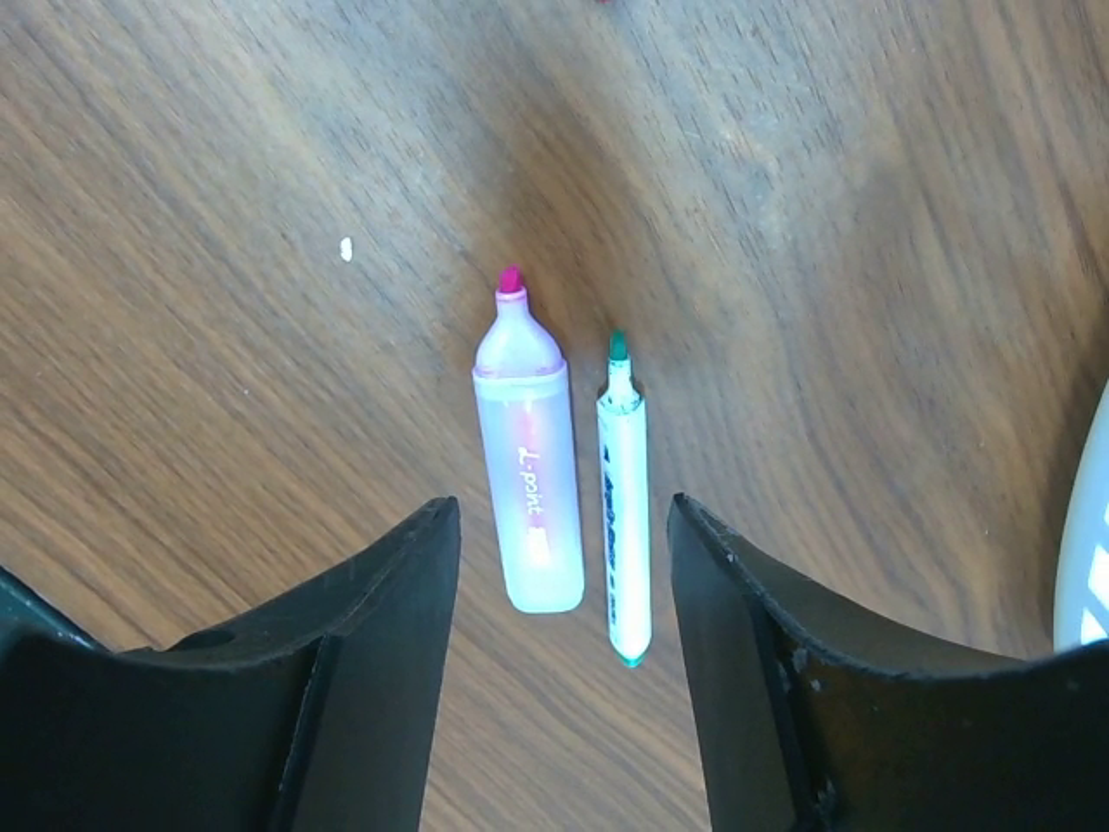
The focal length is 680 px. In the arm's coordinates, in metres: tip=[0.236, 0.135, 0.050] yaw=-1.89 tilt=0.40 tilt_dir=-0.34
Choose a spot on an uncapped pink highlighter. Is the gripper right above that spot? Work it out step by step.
Uncapped pink highlighter: pixel (527, 468)
Going straight down, the gripper lands at: (562, 441)
Error right in the image ≈ -0.009 m
Error up in the image ≈ -0.007 m
Image right, in the arm's axes = (cos(yaw), sin(yaw)) = (cos(-1.89), sin(-1.89)) = (-0.314, -0.949)
Image up, in the arm's axes = (-sin(yaw), cos(yaw)) = (0.949, -0.314)
Move = error right × image right + error up × image up = -0.009 × (-0.314, -0.949) + (-0.007) × (0.949, -0.314) = (-0.004, 0.011) m
Target = tip + move = (0.236, 0.135) + (-0.004, 0.011) = (0.232, 0.146) m
Distance to move = √((-0.004)² + 0.011²) = 0.012 m
Lined up (within 0.02 m)? 0.012 < 0.02, so yes
